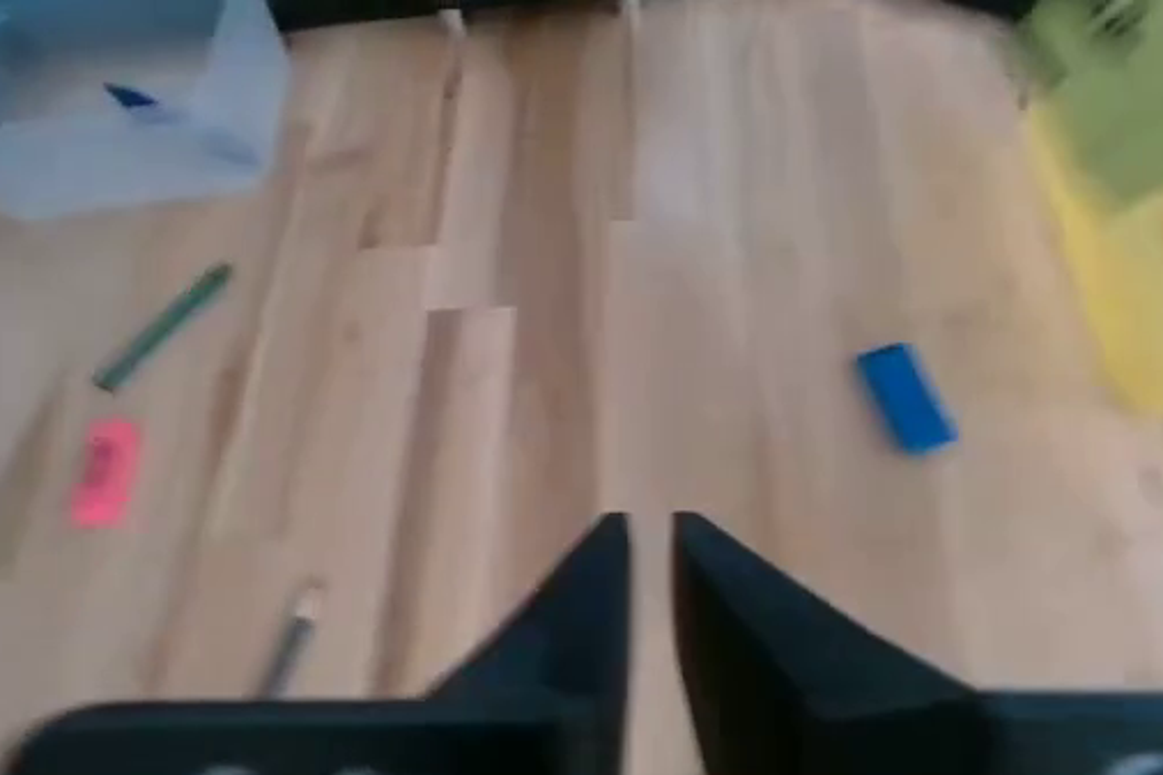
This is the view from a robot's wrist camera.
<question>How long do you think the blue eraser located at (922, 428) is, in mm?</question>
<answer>It comes to about 49 mm.</answer>
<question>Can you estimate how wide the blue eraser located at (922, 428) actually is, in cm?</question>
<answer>2.2 cm wide.</answer>
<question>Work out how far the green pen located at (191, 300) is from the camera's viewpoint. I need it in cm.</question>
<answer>Around 39.2 cm.</answer>
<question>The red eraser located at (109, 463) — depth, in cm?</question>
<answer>Approximately 35.4 cm.</answer>
